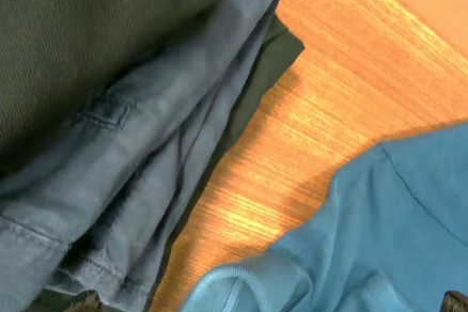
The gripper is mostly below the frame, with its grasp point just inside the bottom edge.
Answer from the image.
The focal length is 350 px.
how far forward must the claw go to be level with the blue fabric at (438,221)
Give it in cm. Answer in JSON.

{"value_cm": 20.2}

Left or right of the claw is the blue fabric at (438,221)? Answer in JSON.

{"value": "right"}

